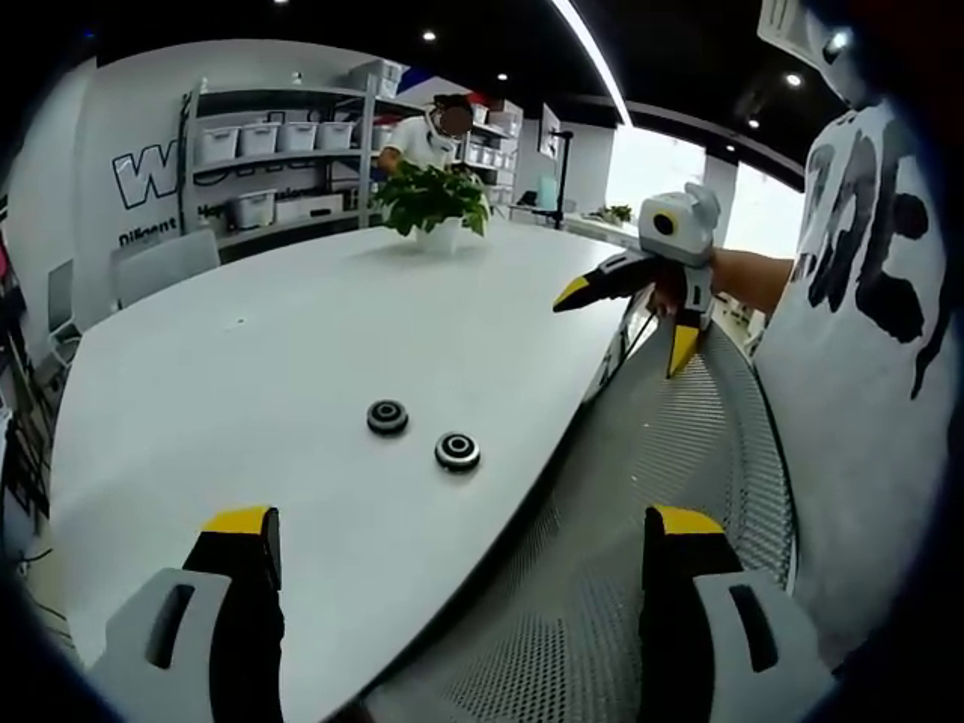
Prompt: Give me the width of the small round metal wheel located at x=457, y=451, please. In millimeters, please. Answer in a sentence.
Response: That'd be about 42 millimetres.

Prompt: What's the distance between the small round metal wheel located at x=457, y=451 and the green plant located at x=424, y=196? In millimeters, please. Answer in a sentence.
Response: My estimate is 803 millimetres.

Prompt: Which is the closer of the two, the green plant located at x=424, y=196 or the small round metal wheel located at x=457, y=451? Answer in a sentence.
Response: The closer one is the small round metal wheel.

